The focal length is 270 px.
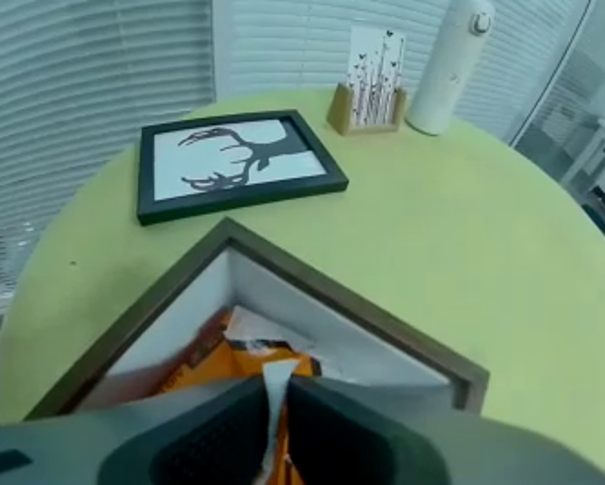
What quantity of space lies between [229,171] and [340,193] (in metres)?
0.109

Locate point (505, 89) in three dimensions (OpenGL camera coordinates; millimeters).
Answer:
(617, 451, -663)

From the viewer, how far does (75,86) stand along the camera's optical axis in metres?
0.335

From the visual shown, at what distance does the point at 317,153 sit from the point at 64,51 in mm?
438

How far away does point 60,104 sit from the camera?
1.127ft

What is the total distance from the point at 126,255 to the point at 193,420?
16.6 centimetres

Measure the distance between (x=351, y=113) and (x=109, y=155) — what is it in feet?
1.537

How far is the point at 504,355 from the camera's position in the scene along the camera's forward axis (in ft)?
0.617

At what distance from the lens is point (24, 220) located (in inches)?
18.58

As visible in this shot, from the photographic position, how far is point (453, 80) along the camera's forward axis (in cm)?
30.8

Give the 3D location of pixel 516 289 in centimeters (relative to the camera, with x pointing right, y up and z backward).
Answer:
(20.8, -4.5, -23.1)

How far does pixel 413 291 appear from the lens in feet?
0.696

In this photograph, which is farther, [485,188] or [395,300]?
[485,188]

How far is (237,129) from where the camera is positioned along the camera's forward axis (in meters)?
0.291

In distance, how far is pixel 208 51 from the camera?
39.0 cm

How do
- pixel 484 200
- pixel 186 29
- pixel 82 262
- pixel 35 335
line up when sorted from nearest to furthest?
pixel 35 335, pixel 82 262, pixel 484 200, pixel 186 29

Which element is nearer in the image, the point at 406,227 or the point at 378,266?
the point at 378,266
